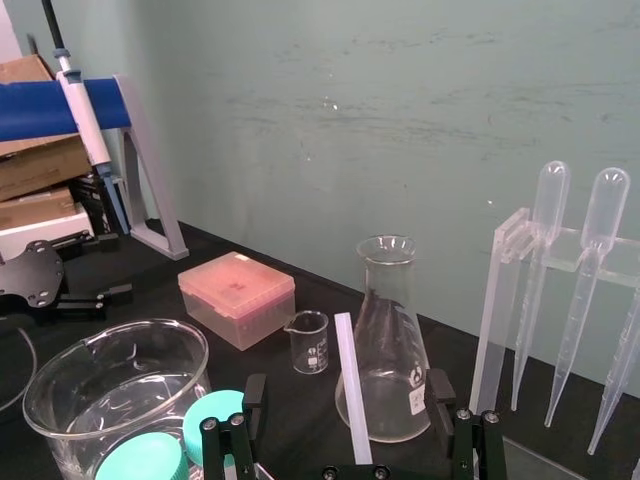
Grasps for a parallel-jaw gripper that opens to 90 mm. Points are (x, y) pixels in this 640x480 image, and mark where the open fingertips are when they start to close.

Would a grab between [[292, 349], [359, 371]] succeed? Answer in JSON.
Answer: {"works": false, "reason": "finger_hits_object"}

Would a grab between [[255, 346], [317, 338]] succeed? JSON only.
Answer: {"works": false, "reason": "finger_hits_object"}

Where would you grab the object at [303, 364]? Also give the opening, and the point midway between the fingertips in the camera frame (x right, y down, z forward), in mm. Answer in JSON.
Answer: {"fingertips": [[276, 350], [339, 344]], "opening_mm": 62, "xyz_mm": [-15, 99, 387]}

